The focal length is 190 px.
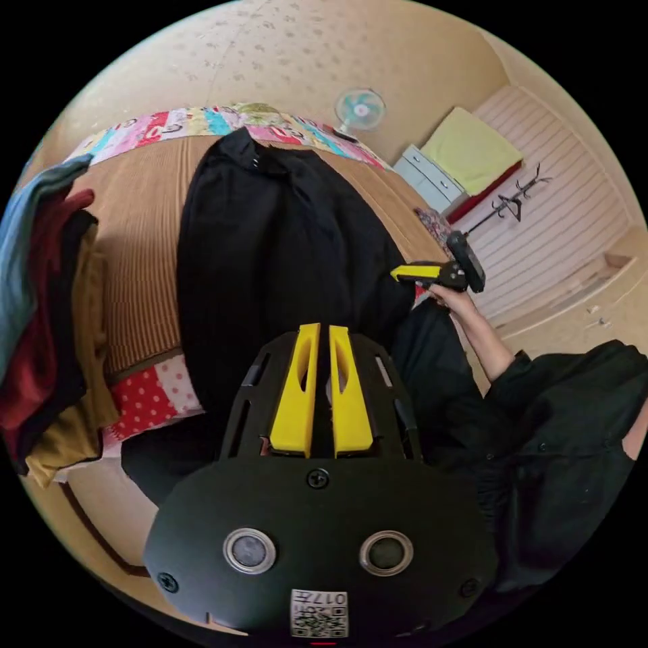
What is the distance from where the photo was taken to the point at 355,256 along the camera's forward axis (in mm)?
443

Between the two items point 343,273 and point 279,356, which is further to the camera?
point 343,273

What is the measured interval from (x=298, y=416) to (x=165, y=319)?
284 millimetres

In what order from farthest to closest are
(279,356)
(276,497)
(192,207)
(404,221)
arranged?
(404,221), (192,207), (279,356), (276,497)

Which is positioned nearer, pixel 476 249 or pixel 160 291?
pixel 160 291

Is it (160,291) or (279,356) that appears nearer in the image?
(279,356)

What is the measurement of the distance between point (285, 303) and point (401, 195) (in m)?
1.114

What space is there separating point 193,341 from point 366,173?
3.910ft

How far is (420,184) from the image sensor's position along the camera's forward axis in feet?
5.638

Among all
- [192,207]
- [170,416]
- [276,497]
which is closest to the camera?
[276,497]

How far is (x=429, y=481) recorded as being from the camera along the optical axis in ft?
0.141

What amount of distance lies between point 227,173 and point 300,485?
25.17 inches

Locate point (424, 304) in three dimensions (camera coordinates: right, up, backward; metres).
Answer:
(0.346, 0.096, -0.611)

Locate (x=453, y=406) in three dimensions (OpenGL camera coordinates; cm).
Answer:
(31.3, -18.2, -38.3)

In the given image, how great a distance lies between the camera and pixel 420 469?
4.7 centimetres

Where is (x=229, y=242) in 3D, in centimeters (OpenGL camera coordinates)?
(-18.1, 16.5, -30.4)

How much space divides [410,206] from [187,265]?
1.136 metres

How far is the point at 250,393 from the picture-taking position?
76mm

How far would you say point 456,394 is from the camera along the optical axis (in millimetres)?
410

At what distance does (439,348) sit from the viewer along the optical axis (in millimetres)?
507

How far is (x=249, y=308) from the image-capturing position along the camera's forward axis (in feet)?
0.948

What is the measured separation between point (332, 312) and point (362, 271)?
0.157 metres

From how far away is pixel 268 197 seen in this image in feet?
1.293
